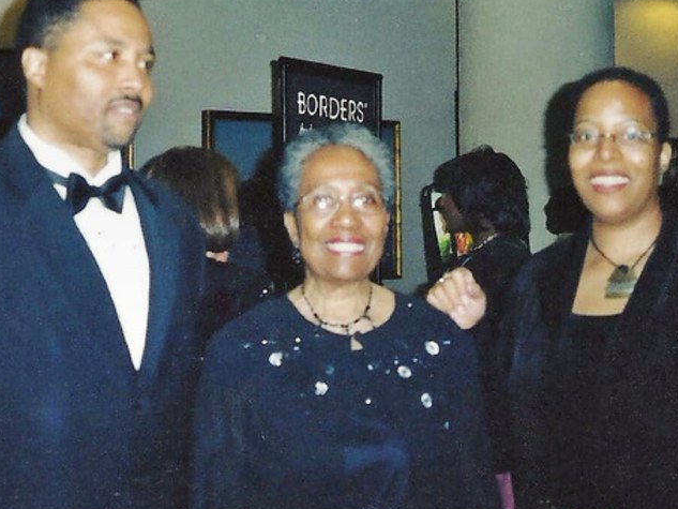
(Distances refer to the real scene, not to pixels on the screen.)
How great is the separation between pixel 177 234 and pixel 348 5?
474 cm

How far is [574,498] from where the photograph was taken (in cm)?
199

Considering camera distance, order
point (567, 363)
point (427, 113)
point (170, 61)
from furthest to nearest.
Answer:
point (427, 113) > point (170, 61) > point (567, 363)

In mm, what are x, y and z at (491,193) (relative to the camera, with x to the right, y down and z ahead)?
(525, -211, 3238)

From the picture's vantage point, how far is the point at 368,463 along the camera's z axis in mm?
1765

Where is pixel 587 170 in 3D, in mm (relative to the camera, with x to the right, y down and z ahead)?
(541, -182, 2047)

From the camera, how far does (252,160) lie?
571cm

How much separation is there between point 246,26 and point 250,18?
6 cm

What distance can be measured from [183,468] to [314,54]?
464 centimetres

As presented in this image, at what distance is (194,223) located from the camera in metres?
2.07

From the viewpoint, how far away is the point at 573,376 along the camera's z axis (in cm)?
200

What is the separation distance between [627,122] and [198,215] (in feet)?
4.35

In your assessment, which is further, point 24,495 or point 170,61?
point 170,61

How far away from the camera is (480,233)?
3241mm

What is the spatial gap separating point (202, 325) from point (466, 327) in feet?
1.90

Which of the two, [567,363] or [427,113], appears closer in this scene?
[567,363]

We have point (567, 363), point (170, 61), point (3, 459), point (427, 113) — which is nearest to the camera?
point (3, 459)

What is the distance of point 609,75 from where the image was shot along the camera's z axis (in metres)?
2.08

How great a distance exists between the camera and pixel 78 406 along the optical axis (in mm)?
1717

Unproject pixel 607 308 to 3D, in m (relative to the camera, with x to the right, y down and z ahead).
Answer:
(0.58, 0.12, 2.04)

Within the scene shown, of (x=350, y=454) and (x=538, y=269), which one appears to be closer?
(x=350, y=454)

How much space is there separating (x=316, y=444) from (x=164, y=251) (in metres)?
0.50

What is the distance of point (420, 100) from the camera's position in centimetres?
686
